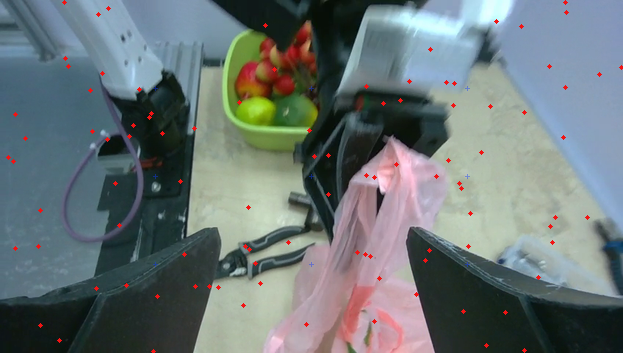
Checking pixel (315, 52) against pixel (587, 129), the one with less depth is pixel (315, 52).
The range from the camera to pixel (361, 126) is 183 millimetres.
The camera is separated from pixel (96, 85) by 609 millimetres.
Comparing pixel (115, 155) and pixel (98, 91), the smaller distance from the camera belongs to pixel (115, 155).
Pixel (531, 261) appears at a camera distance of 475 millimetres.
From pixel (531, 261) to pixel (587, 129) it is 320 millimetres.
